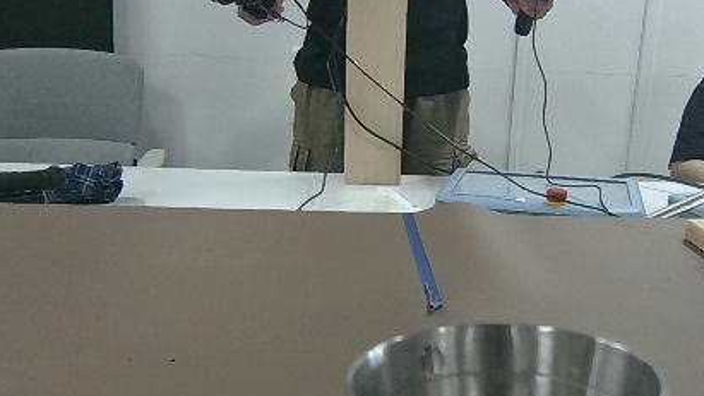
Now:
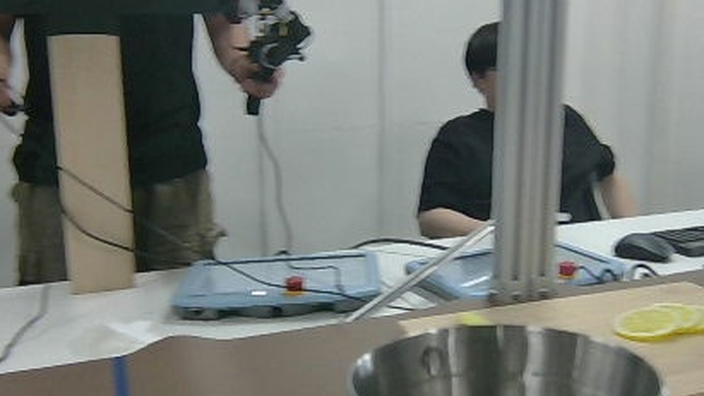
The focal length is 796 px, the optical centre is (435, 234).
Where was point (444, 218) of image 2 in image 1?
[702, 170]
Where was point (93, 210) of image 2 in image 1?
[371, 102]
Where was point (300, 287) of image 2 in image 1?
[563, 198]
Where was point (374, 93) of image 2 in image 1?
[635, 39]
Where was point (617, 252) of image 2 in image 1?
out of view
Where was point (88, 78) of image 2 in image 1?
out of view
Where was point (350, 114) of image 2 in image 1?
[607, 58]
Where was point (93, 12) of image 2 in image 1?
out of view
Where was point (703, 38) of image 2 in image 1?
out of view
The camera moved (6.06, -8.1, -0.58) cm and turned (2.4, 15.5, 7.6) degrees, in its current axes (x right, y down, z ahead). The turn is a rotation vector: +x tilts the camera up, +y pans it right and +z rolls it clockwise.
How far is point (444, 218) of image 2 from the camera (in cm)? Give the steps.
Match in image 1: (702, 170)
Lens distortion: small
Without the rotation = (702, 170) rotated by (-2.4, -15.5, -7.6) degrees = (470, 187)
Disparity in y = 187 - 218 = -31 px
Pixels from centre = 187 - 234 = -47 px
Depth = (focal length * move down - pixels from centre * move ahead) / disparity = (796 * (-8.1) - (-47) * (-0.58)) / (-31) = (-6447.6 - 27.26) / (-31) = -6474.86 / (-31) = 208.9 cm
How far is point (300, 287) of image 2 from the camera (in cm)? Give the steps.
Match in image 1: (563, 198)
Lens distortion: small
Without the rotation = (563, 198) rotated by (-2.4, -15.5, -7.6) degrees = (343, 229)
Disparity in y = 229 - 287 = -58 px
Pixels from centre = 229 - 234 = -5 px
Depth = (focal length * move down - pixels from centre * move ahead) / disparity = (796 * (-8.1) - (-5) * (-0.58)) / (-58) = (-6447.6 - 2.9) / (-58) = -6450.5 / (-58) = 111.2 cm
